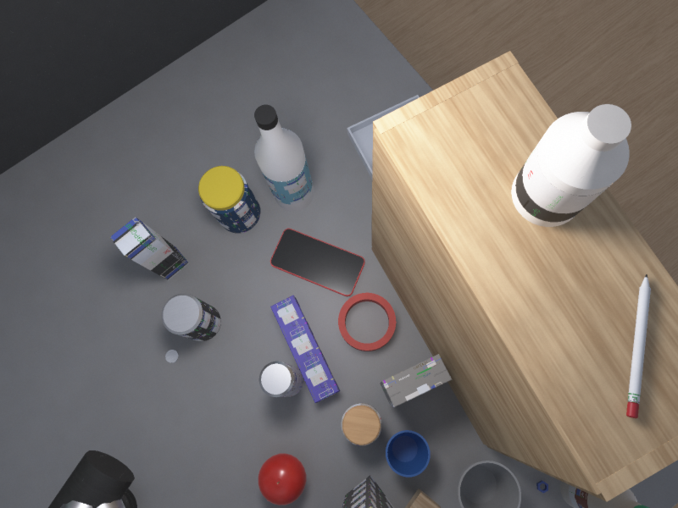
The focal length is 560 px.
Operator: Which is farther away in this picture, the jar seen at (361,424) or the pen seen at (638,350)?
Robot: The jar.
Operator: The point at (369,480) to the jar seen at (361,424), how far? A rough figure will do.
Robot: Around 0.10 meters.
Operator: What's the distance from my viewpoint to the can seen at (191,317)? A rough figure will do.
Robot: Around 0.87 meters.
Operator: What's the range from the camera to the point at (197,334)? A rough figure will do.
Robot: Around 0.91 meters.
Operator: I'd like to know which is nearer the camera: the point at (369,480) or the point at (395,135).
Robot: The point at (395,135).
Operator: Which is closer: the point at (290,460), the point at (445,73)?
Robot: The point at (290,460).
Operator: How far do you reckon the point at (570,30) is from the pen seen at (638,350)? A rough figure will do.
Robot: Around 1.93 meters.
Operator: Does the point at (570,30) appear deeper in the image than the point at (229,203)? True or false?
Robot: True.
